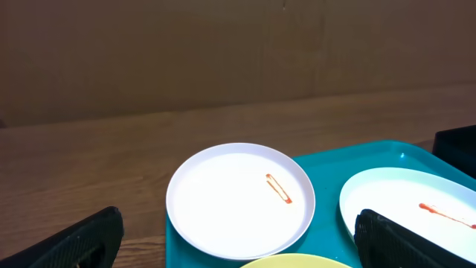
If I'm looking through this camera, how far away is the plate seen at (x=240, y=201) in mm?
322
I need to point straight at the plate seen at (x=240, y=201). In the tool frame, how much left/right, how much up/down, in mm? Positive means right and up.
(2, -149)
